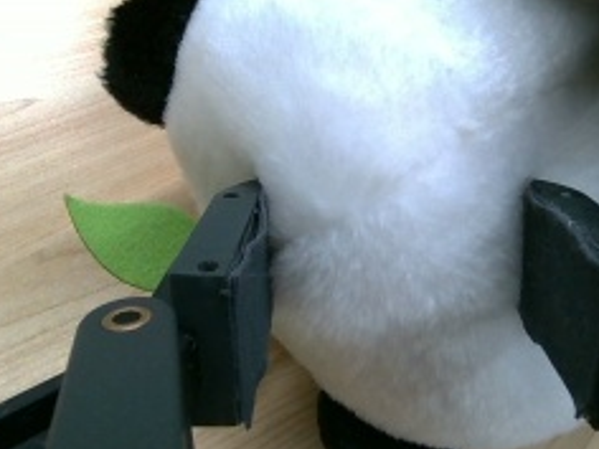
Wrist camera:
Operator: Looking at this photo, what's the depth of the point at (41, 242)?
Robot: 0.162 meters
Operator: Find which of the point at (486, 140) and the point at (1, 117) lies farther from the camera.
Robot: The point at (1, 117)
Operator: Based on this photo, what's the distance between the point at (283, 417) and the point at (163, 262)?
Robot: 0.056 meters
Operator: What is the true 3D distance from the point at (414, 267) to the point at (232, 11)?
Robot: 0.051 meters
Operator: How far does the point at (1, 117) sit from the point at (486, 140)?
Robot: 0.161 meters
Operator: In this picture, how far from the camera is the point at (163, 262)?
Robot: 0.164 meters
